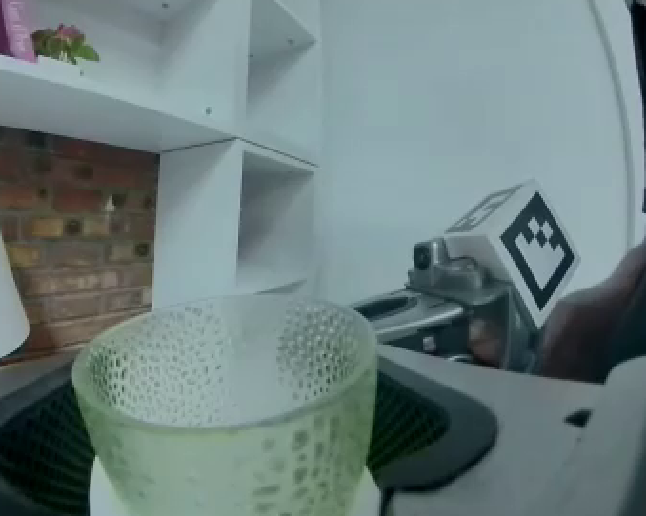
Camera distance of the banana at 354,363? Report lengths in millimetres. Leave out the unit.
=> not in this picture
Say the depth of the surface at 382,31. Report lengths in millimetres. Leave out the unit.
=> 698
Is there a green cup in view?
=> yes
